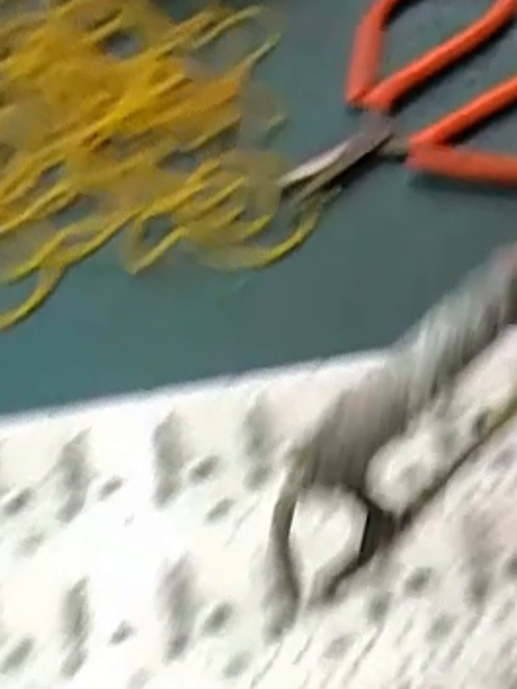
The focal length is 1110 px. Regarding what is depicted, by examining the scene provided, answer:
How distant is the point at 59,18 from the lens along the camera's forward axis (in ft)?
1.257

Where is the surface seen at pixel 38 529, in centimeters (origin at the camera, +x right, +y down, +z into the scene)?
(-5.8, 4.9, 30.7)

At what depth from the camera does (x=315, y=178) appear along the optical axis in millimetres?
344

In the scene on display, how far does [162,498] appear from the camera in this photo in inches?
12.06

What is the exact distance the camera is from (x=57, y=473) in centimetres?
31.1

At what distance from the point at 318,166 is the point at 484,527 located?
12.3cm

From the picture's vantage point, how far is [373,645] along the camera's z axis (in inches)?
11.05

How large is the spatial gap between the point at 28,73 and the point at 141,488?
153 mm

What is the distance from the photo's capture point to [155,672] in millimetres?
286

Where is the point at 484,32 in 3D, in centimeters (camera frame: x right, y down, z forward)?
(7.5, -10.4, 35.6)

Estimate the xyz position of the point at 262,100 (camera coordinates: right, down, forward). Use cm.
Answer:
(0.1, -8.1, 36.2)

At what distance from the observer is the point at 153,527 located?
30.2 cm

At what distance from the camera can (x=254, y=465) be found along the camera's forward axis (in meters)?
0.306

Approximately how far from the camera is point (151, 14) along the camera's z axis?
0.380m
